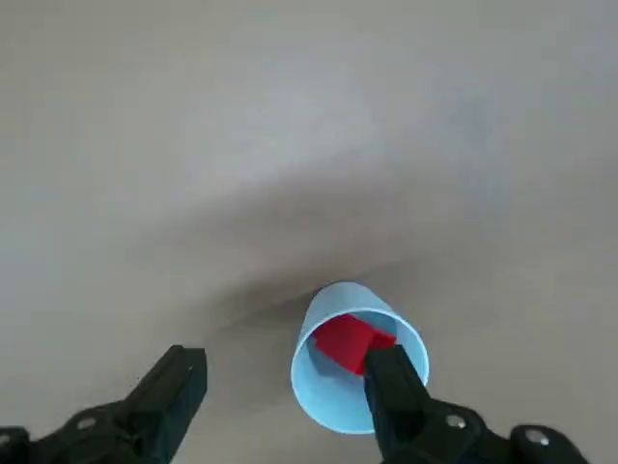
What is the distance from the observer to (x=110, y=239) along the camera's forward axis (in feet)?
0.883

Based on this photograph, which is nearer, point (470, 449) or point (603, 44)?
point (470, 449)

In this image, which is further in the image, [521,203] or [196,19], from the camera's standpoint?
[521,203]

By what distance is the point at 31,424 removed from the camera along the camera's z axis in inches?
11.45

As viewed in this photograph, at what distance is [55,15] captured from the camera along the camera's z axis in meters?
0.242

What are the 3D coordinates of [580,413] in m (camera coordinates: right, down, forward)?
(0.225, 0.148, 0.310)

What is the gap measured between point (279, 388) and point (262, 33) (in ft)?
0.855

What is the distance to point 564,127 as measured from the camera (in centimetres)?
27.0

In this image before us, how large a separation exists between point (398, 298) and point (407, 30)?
0.626 feet

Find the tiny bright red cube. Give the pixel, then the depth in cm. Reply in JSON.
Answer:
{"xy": [349, 341], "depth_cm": 23.4}

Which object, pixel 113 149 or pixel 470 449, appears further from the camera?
pixel 113 149

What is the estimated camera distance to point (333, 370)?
25.5 centimetres

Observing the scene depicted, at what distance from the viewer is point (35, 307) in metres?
0.275

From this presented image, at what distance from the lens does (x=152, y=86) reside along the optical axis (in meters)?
0.252

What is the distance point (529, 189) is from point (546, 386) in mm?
163

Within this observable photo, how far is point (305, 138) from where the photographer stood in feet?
0.863

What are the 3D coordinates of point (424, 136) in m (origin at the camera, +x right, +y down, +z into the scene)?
(0.080, -0.071, 0.266)

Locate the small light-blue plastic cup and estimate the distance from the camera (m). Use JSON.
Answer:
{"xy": [333, 404], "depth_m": 0.230}

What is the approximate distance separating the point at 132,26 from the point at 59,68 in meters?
0.057
